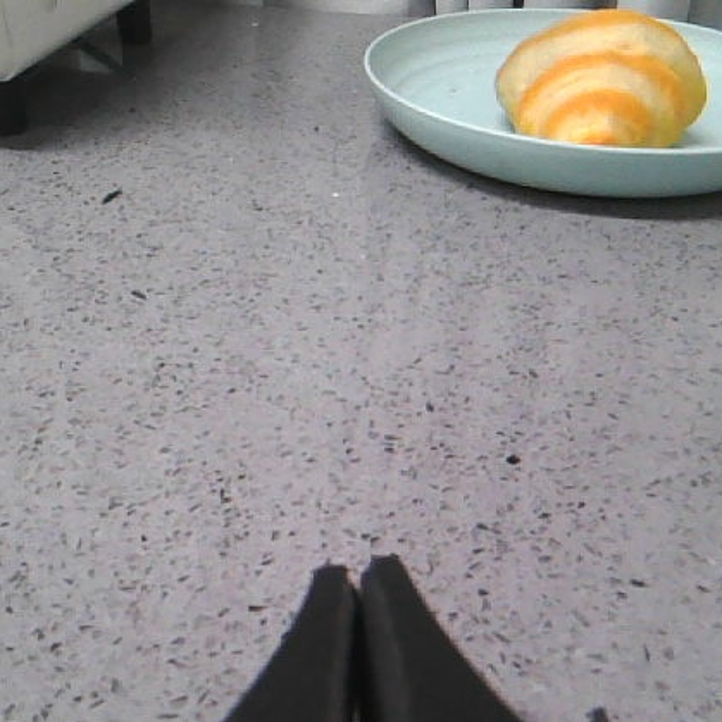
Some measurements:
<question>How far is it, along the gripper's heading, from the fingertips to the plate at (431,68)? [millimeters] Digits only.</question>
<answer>358</answer>
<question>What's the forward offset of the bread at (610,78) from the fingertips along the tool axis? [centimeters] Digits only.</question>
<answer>24.2</answer>
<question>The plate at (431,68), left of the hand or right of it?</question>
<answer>right</answer>
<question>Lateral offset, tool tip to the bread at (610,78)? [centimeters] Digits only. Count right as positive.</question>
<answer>+9.6</answer>
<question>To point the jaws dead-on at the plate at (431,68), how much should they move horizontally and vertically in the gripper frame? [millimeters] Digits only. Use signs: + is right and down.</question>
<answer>[+39, -75]</answer>
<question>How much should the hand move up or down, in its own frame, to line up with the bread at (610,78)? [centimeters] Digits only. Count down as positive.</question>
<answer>-7.0</answer>
